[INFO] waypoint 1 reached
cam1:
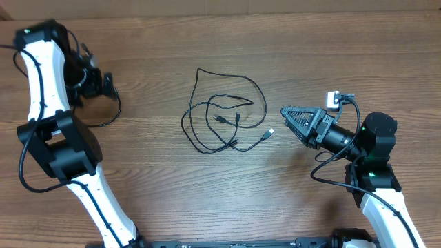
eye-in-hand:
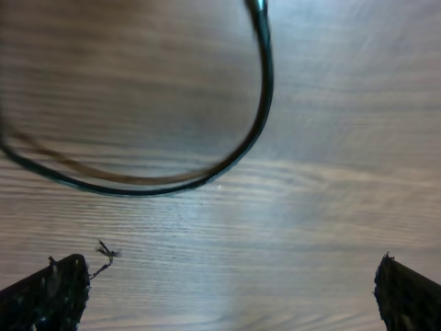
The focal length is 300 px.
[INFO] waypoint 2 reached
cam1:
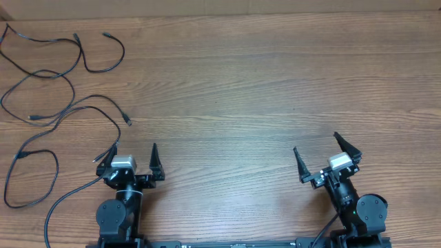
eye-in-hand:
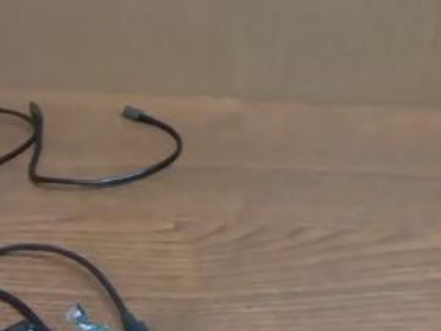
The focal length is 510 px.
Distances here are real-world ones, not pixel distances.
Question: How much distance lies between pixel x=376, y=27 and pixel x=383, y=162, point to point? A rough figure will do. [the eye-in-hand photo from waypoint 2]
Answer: Straight line: 7 inches.

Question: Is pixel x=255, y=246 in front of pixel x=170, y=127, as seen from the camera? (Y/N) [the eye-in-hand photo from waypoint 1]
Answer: N

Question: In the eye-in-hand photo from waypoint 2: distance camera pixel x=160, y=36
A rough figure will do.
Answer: I'd say 24 inches.

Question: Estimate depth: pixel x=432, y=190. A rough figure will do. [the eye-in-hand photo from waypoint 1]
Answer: It's about 8 inches away.

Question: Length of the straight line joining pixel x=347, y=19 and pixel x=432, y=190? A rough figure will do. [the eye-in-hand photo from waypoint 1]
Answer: Just about 6 inches.

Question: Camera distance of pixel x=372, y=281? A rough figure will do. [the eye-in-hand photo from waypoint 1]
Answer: Close to 10 inches.

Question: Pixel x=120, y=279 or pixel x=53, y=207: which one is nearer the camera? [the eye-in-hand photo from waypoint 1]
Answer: Pixel x=53, y=207 is closer.

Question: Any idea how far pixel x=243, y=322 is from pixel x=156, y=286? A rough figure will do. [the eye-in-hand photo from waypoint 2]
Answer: Close to 3 inches.

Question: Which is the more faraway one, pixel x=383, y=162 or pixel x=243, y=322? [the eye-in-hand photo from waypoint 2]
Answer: The farther one is pixel x=383, y=162.

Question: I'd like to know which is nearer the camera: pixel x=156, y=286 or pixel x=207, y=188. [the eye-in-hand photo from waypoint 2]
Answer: Pixel x=156, y=286 is closer.

